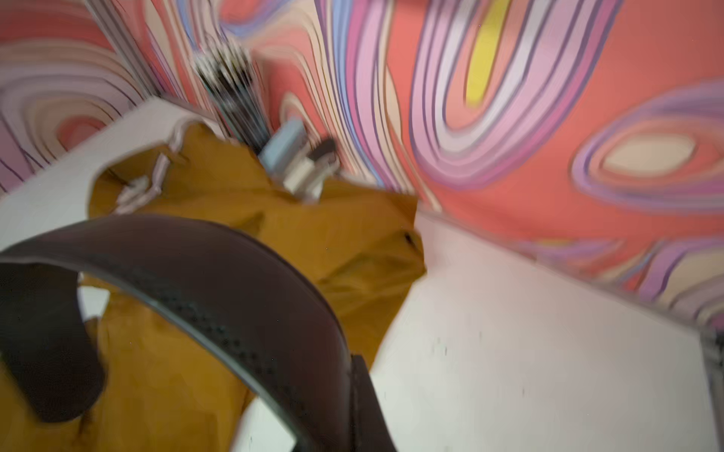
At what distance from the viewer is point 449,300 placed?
0.38 metres

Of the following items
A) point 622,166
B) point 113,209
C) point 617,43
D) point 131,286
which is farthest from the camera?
point 113,209

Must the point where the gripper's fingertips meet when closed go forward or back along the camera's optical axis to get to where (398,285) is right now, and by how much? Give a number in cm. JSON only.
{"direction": "forward", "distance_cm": 26.0}

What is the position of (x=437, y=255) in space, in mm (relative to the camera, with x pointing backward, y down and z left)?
(-421, 47, -146)

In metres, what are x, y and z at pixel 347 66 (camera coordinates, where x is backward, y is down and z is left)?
(-0.392, -0.231, 0.004)

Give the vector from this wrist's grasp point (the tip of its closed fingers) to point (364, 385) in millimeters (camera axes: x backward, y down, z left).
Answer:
(18, -5, -4)

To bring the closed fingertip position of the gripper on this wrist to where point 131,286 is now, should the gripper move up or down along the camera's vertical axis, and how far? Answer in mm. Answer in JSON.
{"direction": "up", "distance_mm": 38}

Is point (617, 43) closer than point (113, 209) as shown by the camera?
Yes

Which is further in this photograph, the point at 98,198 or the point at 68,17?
the point at 68,17

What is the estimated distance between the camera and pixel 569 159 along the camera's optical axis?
0.33m

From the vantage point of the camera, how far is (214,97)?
0.39 m

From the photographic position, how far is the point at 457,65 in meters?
0.32

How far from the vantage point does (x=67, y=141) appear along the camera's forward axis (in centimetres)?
56.4

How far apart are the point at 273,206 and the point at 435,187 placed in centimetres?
28.8

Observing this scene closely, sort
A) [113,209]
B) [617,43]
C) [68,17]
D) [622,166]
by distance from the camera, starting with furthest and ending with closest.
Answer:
[68,17] → [113,209] → [622,166] → [617,43]

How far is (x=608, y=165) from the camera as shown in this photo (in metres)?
0.31

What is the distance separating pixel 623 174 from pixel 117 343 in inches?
26.71

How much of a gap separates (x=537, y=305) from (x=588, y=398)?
11.1cm

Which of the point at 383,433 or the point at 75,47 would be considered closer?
the point at 383,433

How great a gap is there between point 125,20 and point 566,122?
83.6 cm

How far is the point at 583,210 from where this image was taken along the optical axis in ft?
1.18

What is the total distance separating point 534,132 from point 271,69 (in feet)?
1.42

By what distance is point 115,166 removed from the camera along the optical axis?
1.446ft

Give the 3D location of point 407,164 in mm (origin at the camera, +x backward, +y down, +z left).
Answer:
(-463, -104, -105)

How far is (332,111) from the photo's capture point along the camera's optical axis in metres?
0.46

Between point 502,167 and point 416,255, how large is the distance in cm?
18.4

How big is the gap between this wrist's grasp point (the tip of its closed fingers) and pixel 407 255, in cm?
26.3
